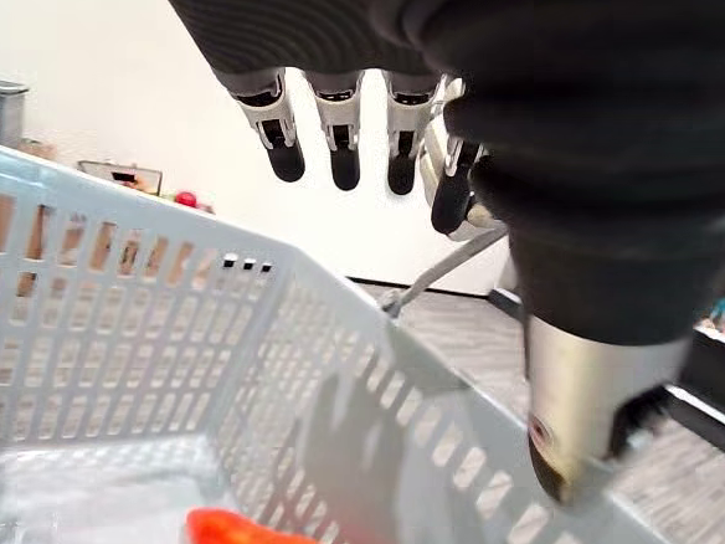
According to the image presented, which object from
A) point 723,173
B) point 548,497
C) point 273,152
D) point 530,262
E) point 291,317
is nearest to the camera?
point 723,173

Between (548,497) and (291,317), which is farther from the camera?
(291,317)

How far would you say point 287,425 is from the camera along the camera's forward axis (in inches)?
10.30

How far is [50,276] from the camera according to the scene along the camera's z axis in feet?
0.730

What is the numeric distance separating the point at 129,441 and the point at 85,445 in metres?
0.027

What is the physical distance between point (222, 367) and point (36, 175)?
0.171 meters

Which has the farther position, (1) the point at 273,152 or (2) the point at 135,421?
(2) the point at 135,421

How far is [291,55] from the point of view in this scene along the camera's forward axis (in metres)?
0.084

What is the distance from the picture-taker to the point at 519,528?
125 mm

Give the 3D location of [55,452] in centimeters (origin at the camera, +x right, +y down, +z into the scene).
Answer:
(-20.7, 12.2, 26.3)

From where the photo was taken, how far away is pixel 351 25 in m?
0.073

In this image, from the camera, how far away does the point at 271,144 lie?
0.163 m

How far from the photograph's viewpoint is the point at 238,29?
78 millimetres

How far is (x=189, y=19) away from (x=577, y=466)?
0.136 meters

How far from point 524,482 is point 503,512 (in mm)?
15

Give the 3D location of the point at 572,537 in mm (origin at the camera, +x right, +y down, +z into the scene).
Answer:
(63, 80, 108)

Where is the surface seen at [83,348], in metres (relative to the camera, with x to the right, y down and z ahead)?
(-0.176, 0.049, 0.249)

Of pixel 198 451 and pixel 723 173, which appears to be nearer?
pixel 723 173

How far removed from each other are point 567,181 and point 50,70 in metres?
1.898

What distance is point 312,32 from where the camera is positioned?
0.248 ft

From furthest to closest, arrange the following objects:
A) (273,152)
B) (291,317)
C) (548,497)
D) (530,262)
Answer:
(291,317) > (273,152) > (548,497) > (530,262)

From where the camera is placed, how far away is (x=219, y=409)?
31.6cm

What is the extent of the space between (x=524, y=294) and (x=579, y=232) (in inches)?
1.00
